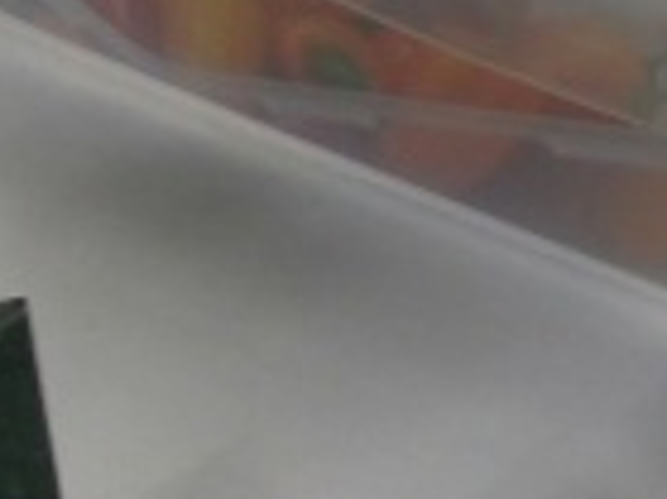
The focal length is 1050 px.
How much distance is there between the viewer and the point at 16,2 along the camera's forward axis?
148 millimetres

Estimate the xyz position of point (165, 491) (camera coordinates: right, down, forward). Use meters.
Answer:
(-0.018, 0.027, 0.115)

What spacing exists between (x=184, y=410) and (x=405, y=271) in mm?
32

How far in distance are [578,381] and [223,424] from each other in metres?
0.04

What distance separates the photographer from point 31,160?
139mm

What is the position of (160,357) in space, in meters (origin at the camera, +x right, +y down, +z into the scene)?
(-0.020, 0.013, 0.124)

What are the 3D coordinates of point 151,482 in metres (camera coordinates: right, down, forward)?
(-0.020, 0.026, 0.115)

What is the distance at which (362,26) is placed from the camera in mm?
119

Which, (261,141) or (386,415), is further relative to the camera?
(261,141)

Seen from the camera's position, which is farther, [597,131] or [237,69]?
[237,69]

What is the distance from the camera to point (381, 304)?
12.8 centimetres

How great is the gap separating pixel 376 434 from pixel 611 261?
0.125ft

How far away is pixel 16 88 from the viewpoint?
146 millimetres

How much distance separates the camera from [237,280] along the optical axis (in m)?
0.13

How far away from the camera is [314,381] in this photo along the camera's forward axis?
0.402ft

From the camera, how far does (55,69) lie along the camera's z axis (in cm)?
14.8

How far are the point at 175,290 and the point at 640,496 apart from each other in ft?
0.20

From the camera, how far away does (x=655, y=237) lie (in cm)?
12.2

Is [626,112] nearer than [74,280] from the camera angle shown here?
Yes

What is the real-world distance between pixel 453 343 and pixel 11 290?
53 millimetres
